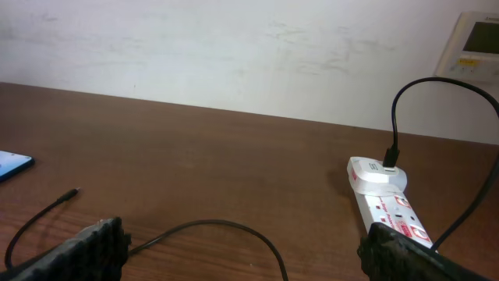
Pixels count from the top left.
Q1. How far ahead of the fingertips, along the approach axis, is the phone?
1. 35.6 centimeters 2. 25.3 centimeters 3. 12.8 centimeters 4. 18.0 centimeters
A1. 2.

